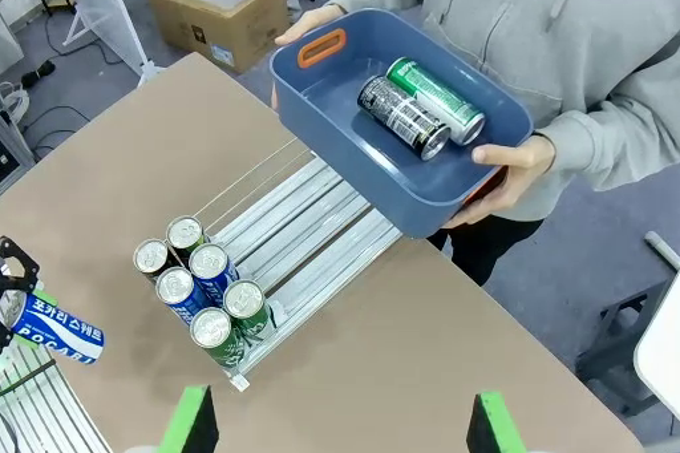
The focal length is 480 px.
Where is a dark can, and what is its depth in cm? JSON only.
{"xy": [383, 97], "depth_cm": 56.0}
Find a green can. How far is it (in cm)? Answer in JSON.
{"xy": [465, 122], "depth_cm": 52.9}
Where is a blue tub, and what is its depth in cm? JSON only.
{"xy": [322, 71], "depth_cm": 61.2}
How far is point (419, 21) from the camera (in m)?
2.280
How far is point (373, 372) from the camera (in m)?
0.684
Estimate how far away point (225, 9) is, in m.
1.815
